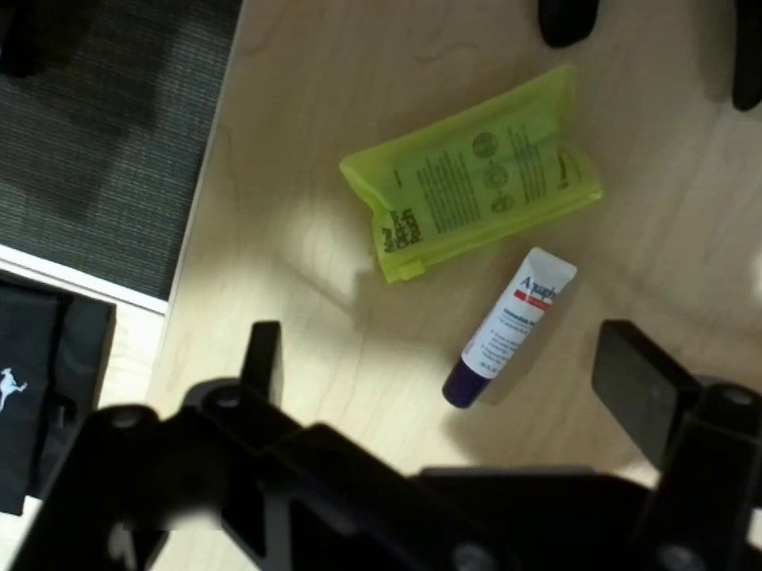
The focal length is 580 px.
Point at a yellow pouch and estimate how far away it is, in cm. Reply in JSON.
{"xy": [469, 174], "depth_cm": 23.2}
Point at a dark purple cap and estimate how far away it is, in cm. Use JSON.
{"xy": [466, 385], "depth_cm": 27.4}
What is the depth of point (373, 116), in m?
0.244
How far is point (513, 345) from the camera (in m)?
0.265
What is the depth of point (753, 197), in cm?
25.4
